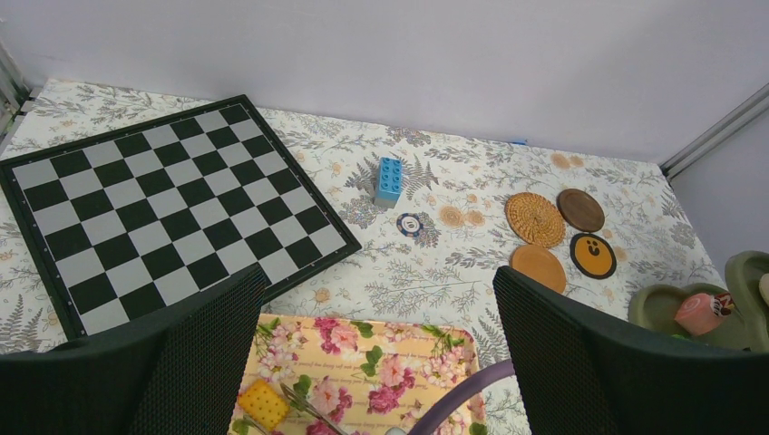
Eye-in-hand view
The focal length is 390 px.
Which is horizontally closer to the image's right edge, the poker chip at pixel (409, 224) or the yellow square cracker at pixel (260, 401)?

the poker chip

If you average the pixel positions of the yellow square cracker at pixel (260, 401) and the poker chip at pixel (409, 224), is the result to the right or left of the poker chip at pixel (409, 224)?

left

